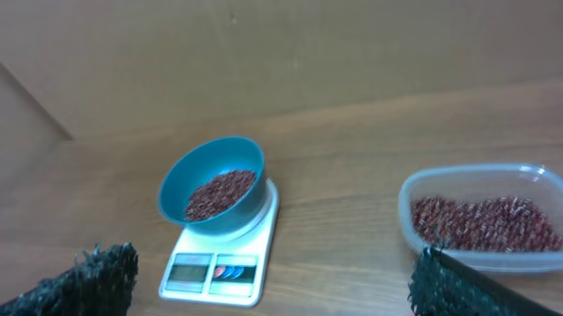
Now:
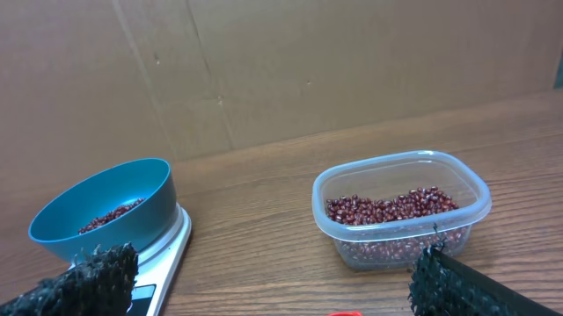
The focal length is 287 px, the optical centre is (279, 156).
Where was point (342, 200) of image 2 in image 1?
[426, 200]
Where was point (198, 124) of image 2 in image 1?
[273, 83]
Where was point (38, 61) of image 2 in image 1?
[123, 23]
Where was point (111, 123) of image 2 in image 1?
[191, 81]
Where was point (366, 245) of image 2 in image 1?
hidden
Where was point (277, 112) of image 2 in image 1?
[355, 75]
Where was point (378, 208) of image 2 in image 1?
[462, 212]
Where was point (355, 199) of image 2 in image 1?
[439, 200]
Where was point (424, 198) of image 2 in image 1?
[514, 209]
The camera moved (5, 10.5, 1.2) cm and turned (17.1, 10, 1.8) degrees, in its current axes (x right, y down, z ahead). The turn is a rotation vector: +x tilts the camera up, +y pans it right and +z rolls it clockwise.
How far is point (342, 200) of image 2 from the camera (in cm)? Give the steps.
Same point in image 1: (426, 200)
Lens distortion: small
Without the rotation = (426, 200) rotated by (-17.1, -10, -1.8) degrees = (380, 284)
Shift in y = 284 − 200 = 84 px
Pixels from centre = 284 − 156 = 128 px
Depth = (focal length × move down − pixels from centre × move ahead) / shift = (287 × 10.5 − 128 × 1.2) / 84 = (3013.5 − 153.6) / 84 = 2859.9 / 84 = 34.0 cm
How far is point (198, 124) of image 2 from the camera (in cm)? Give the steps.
Same point in image 1: (273, 83)
Lens distortion: small
Without the rotation = (273, 83) rotated by (-17.1, -10, -1.8) degrees = (222, 171)
Shift in y = 171 − 124 = 47 px
Pixels from centre = 171 − 156 = 15 px
Depth = (focal length × move down − pixels from centre × move ahead) / shift = (287 × 10.5 − 15 × 1.2) / 47 = (3013.5 − 18) / 47 = 2995.5 / 47 = 63.7 cm
